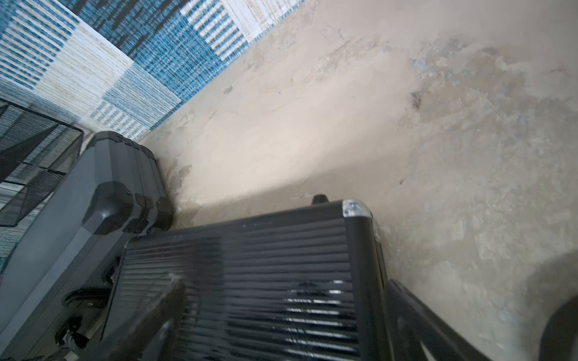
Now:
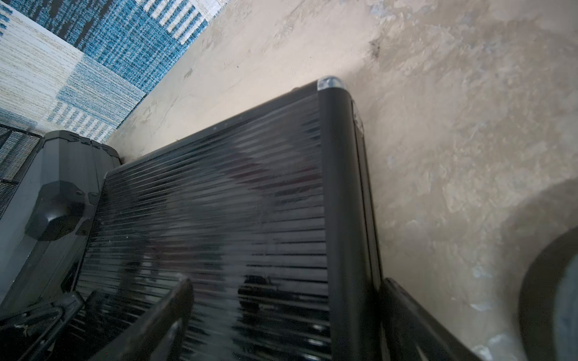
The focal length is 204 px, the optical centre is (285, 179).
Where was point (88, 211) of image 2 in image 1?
[135, 212]
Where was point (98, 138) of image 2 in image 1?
[132, 136]
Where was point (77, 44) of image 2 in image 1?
[129, 53]
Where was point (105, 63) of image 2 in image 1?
[150, 71]
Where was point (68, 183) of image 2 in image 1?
[120, 184]
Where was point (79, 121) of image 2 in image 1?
[118, 120]
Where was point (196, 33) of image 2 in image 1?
[236, 52]
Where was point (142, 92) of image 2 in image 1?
[178, 99]
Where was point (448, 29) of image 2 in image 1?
[486, 95]
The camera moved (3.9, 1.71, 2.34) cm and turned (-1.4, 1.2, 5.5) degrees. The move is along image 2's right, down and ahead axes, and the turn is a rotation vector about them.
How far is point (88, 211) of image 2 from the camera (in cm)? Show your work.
Same point in image 1: (135, 212)
Lens distortion: small
With the camera's turn undone = (135, 212) rotated by (1.4, -1.2, -5.5) degrees = (133, 222)
Parallax in x = 133 − 88 = 45 px
Pixels from centre = 133 − 285 = -152 px
Depth = (focal length × move right − pixels from centre × move ahead) / parallax = (204 × 3.9 − (-152) × 2.34) / 45 = (795.6 − (-355.68)) / 45 = 1151.28 / 45 = 25.6 cm
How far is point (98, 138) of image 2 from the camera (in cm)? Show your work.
Same point in image 1: (132, 136)
Lens distortion: small
With the camera's turn undone = (132, 136) rotated by (1.4, -1.2, -5.5) degrees = (121, 145)
Parallax in x = 121 − 98 = 23 px
Pixels from centre = 121 − 285 = -164 px
Depth = (focal length × move right − pixels from centre × move ahead) / parallax = (204 × 3.9 − (-164) × 2.34) / 23 = (795.6 − (-383.76)) / 23 = 1179.36 / 23 = 51.3 cm
